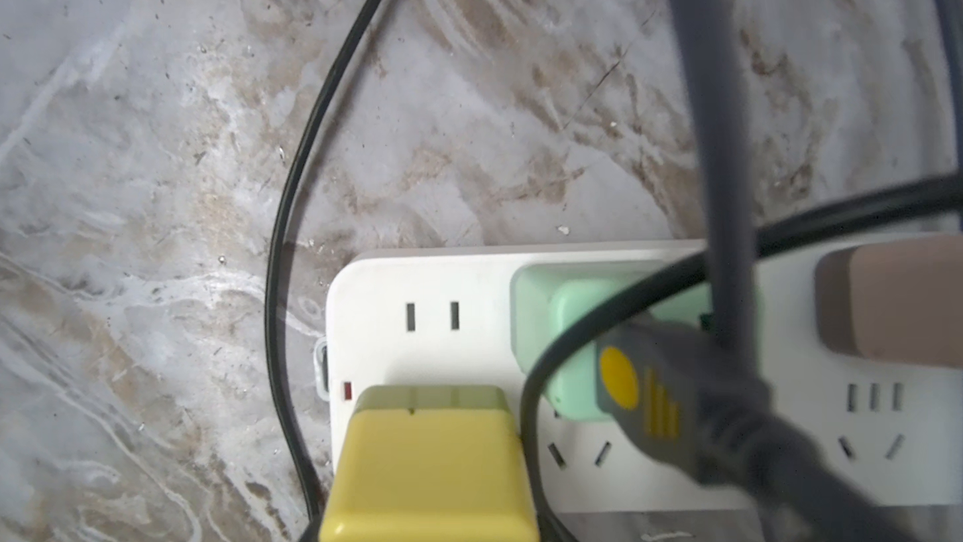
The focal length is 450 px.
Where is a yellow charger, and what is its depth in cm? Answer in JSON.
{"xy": [424, 464], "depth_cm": 8.8}
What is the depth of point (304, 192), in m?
0.15
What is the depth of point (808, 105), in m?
0.15
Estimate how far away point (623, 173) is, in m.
0.15
